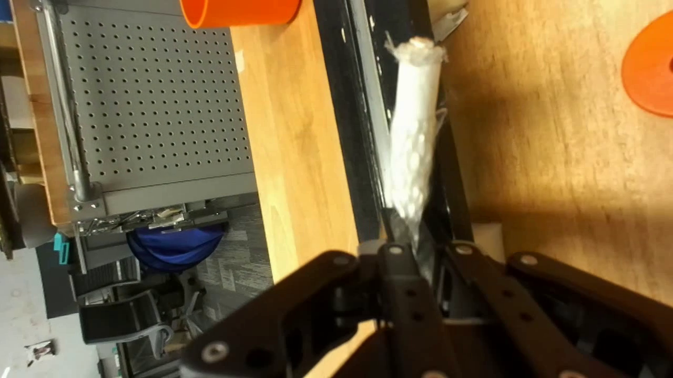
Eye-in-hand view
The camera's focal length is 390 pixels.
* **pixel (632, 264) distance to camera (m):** 0.161
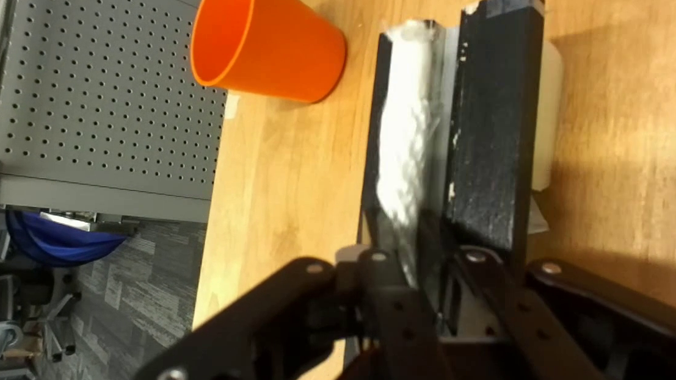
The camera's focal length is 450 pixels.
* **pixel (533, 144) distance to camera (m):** 0.153
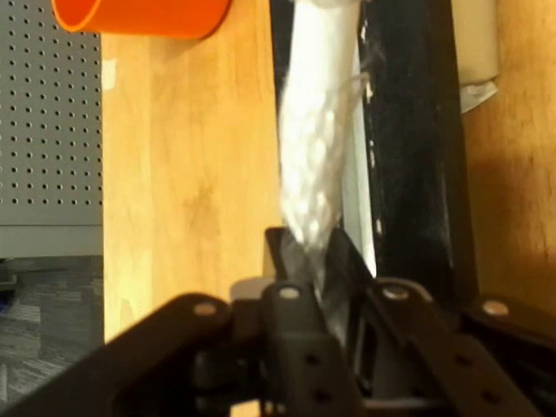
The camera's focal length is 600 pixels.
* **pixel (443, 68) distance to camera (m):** 0.182
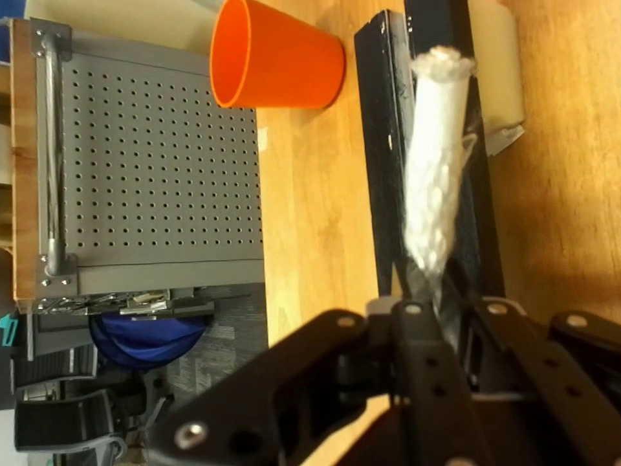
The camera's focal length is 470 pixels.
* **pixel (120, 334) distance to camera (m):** 2.615
